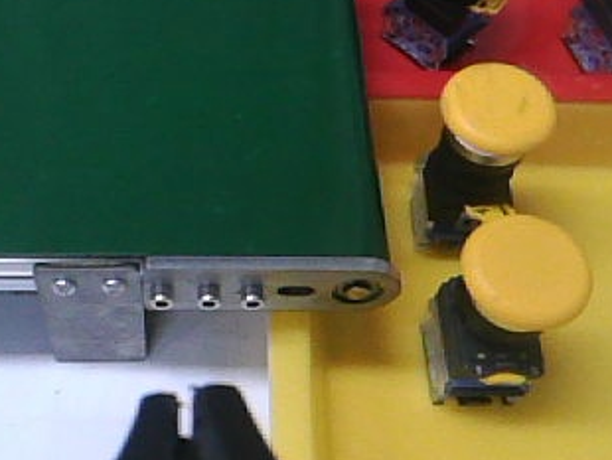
Measured from the camera, the point at (322, 287) is 30.7 centimetres away.
The camera is separated from the point at (277, 332) by 33.0 centimetres.
The range from the camera to the point at (516, 220) is 30.8 centimetres.
Seen from the camera, of the point at (358, 32) and the point at (437, 52) the further one is the point at (437, 52).
The point at (127, 330) appears at a camera distance of 32.8 centimetres.
